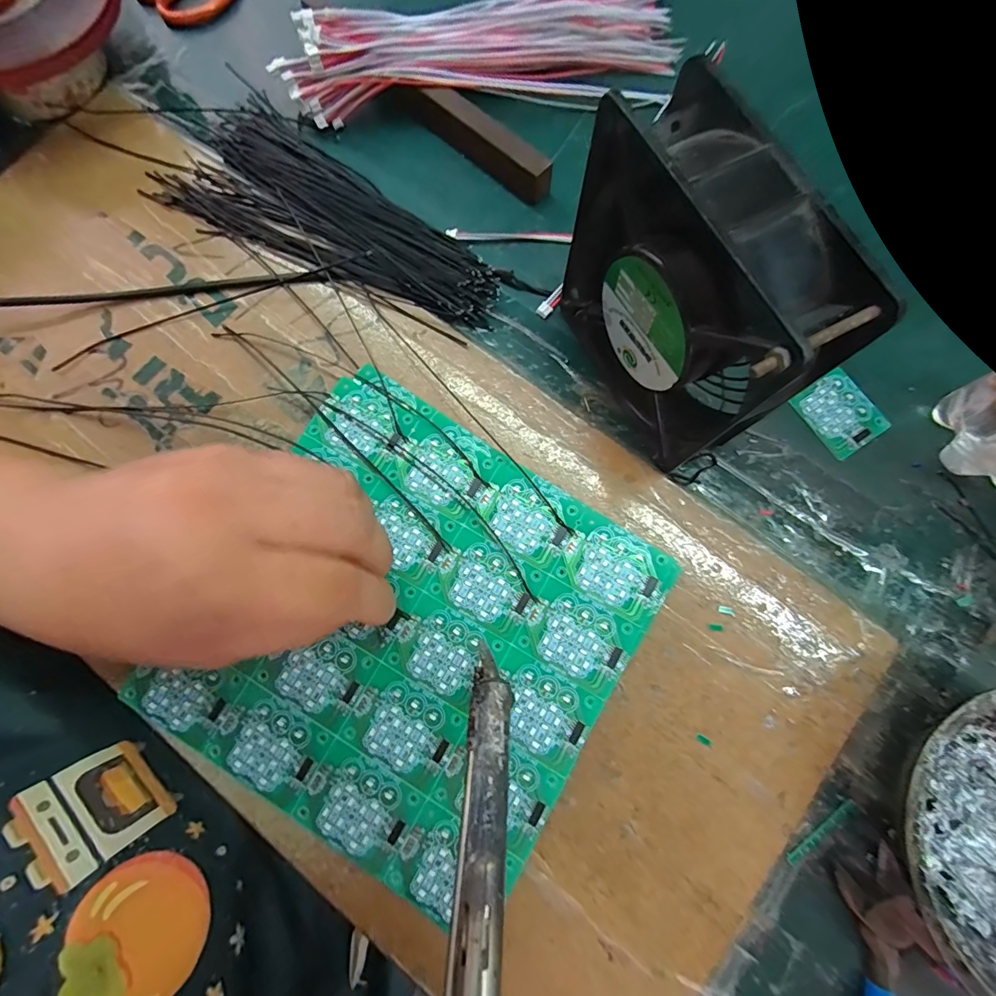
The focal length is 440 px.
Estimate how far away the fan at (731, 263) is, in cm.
19.7
